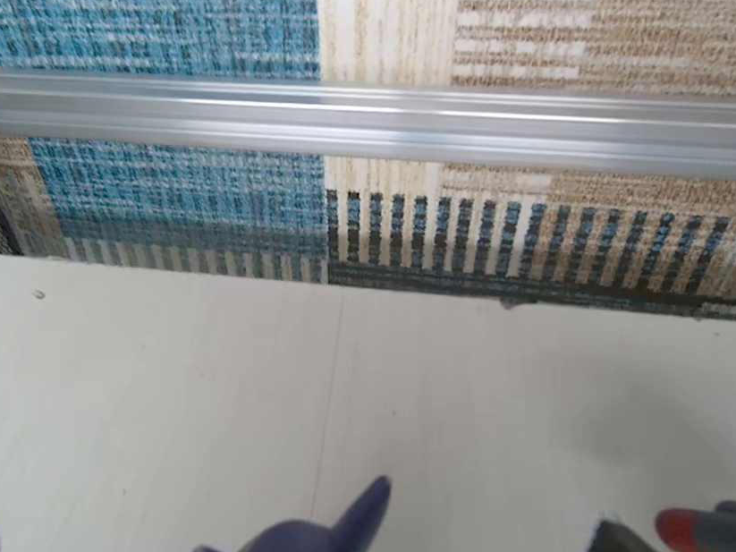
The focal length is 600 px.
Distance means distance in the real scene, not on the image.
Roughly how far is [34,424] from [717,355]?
0.26m

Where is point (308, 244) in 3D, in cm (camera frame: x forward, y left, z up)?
(44.0, 4.6, 2.3)

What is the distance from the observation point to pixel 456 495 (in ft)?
0.69

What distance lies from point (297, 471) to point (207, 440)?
3.5cm

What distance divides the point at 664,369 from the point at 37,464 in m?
0.23

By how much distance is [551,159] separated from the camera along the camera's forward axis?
326 mm

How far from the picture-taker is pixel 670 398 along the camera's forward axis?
24.1 cm

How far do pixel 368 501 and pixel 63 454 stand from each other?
0.426 ft

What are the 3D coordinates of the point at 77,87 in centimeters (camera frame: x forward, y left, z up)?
(33.1, 17.2, 10.4)

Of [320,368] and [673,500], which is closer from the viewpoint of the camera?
[673,500]

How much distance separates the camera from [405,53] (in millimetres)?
332

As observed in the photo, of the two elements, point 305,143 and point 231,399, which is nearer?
point 231,399

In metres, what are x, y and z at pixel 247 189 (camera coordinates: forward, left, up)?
(0.409, 0.085, 0.057)

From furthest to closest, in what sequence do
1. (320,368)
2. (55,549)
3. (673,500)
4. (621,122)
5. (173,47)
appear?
(173,47) → (621,122) → (320,368) → (673,500) → (55,549)

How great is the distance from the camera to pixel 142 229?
0.45 metres

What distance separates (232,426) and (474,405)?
0.293 ft

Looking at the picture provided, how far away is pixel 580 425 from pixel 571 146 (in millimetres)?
148

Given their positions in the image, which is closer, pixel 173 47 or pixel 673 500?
pixel 673 500

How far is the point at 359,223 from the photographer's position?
42.1cm

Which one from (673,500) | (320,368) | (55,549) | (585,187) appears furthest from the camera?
(585,187)

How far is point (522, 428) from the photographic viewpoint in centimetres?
22.9

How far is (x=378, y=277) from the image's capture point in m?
0.46

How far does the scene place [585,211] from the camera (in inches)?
15.60
